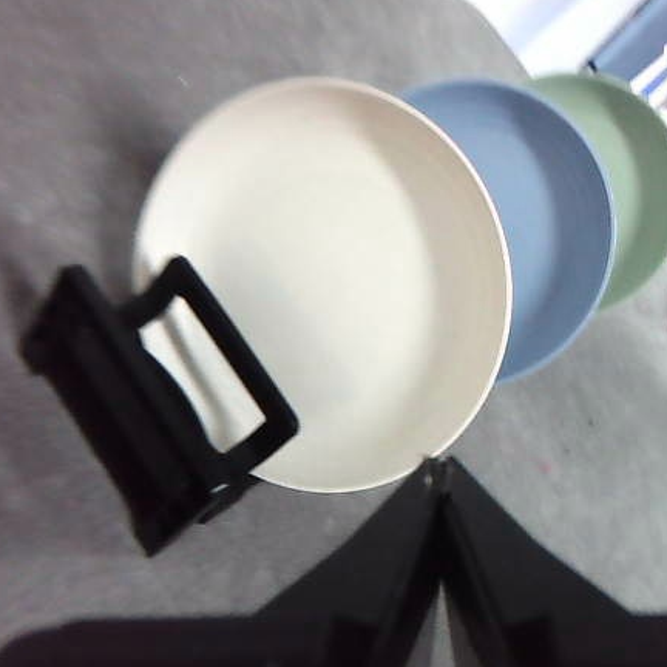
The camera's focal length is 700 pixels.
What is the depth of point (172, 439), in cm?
29.6
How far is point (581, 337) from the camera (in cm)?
68.1
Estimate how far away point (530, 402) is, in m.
0.58
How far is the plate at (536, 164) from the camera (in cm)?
42.7
